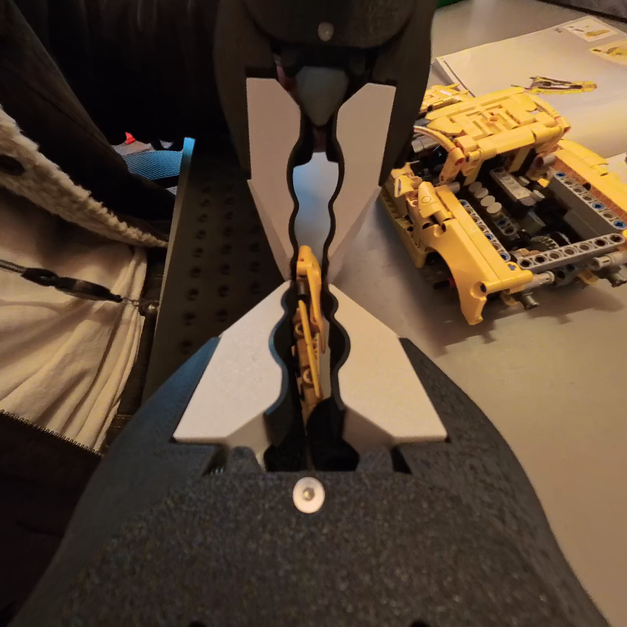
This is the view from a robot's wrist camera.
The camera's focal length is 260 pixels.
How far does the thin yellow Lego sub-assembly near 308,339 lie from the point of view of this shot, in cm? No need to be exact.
12 cm.
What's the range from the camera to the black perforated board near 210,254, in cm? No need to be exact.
22 cm.
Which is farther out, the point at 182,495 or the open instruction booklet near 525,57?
The open instruction booklet near 525,57.
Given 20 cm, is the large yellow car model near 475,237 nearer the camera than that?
Yep.
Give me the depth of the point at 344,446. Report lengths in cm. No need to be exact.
15 cm.
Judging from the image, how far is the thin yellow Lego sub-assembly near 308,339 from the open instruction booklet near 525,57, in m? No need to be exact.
0.45 m.
